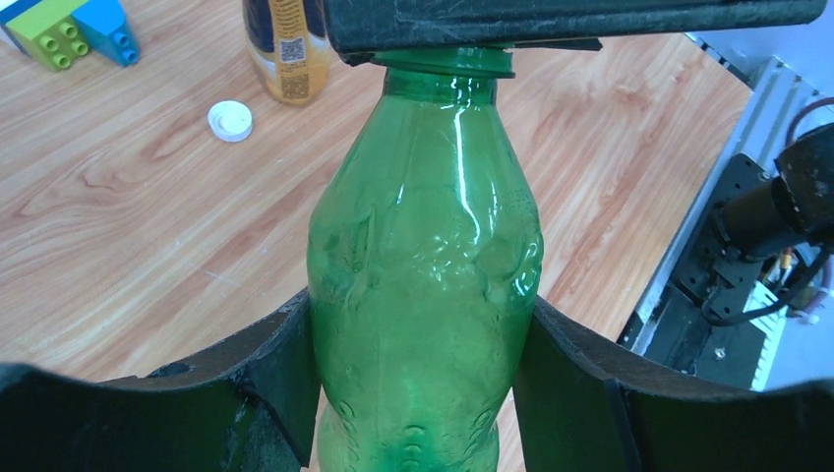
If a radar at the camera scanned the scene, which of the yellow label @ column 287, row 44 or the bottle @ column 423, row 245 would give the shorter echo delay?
the bottle
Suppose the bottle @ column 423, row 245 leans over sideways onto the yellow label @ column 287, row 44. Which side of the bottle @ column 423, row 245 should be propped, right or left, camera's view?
left
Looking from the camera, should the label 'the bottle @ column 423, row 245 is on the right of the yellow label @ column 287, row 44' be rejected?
no
